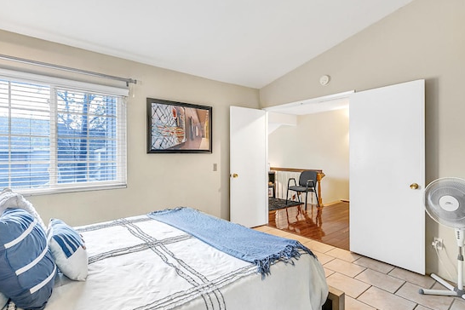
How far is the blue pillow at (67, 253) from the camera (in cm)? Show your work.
Edges: (57, 219), (80, 280)
Real size ≈ 31.9 cm
Size in pixels = sqrt((80 - 57)^2 + (280 - 219)^2) = 65 px
Focal length ≈ 250 px
Depth = focal length * real size / size in pixels = 250 * 31.9 / 65 = 122.7 cm
